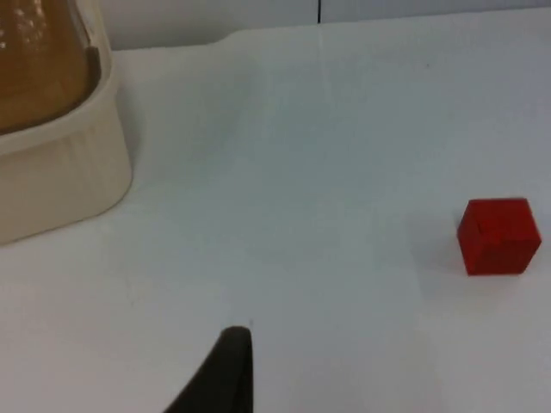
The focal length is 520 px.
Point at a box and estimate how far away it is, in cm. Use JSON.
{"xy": [52, 164], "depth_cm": 46.0}
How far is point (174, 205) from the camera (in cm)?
54.7
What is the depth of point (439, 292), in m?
0.47
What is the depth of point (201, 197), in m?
0.55
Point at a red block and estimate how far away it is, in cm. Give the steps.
Position in the image: (498, 237)
Opposite edges: (458, 238), (540, 235)
Apparent size = sqrt((540 - 458)^2 + (238 - 235)^2) = 82 px
True size: about 7.0 cm
Depth = focal length * true size / apparent size = 520 * 7.0 / 82 = 44.4 cm
